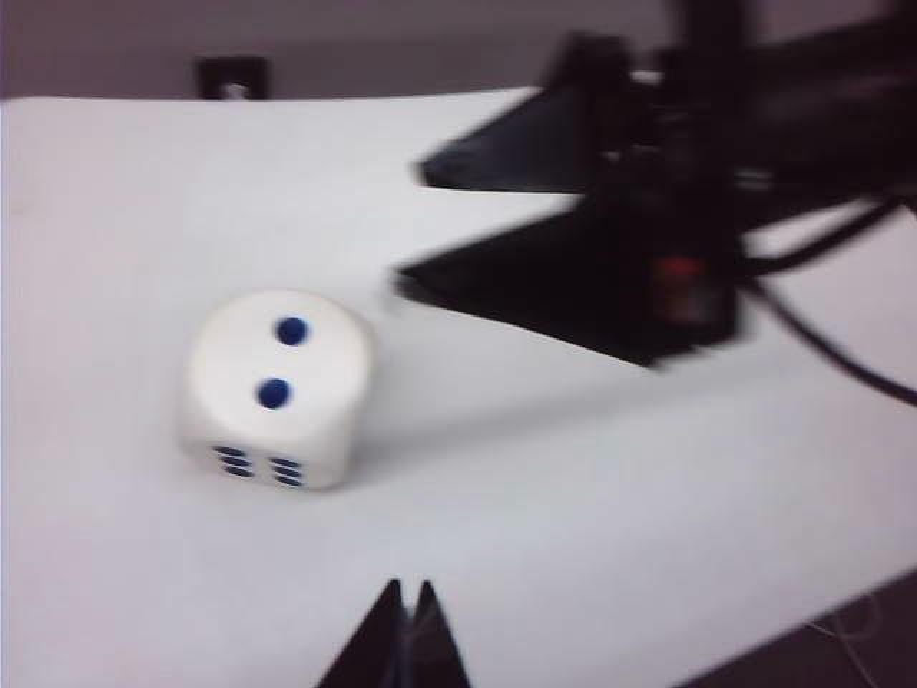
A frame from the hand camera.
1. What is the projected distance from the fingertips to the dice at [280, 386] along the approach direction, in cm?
18.4 centimeters
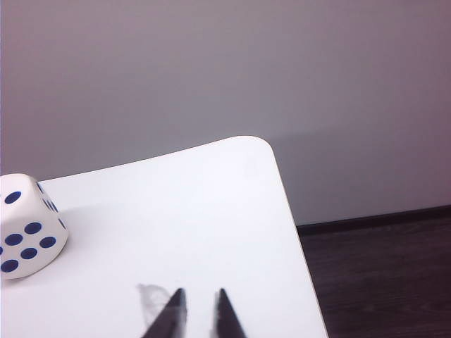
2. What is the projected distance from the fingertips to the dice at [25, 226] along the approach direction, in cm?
17.7 centimeters
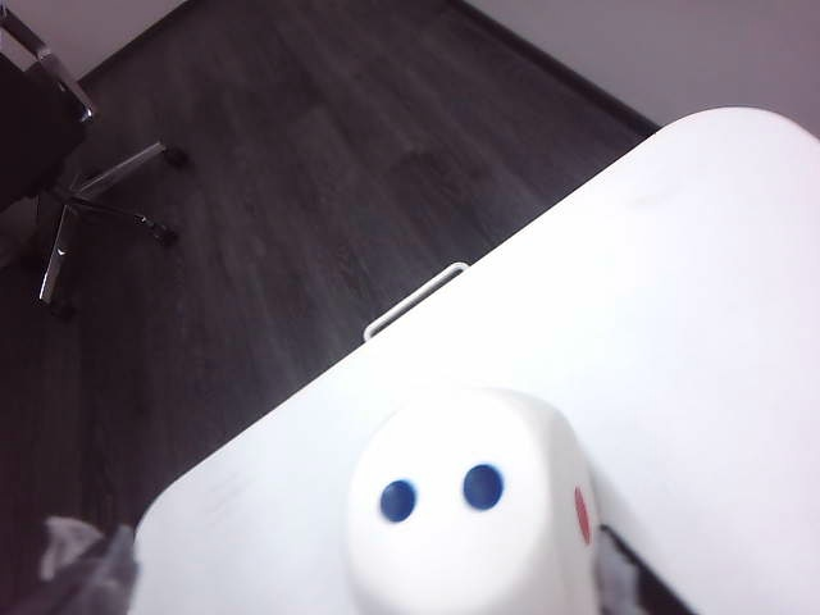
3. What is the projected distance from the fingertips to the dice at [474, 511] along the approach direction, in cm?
6.9 centimeters
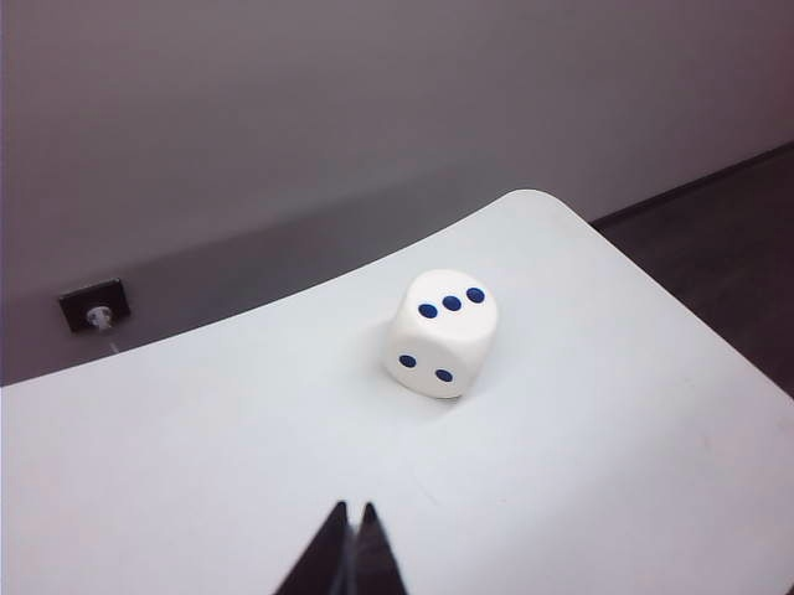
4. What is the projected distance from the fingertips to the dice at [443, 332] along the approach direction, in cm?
30.7 centimeters
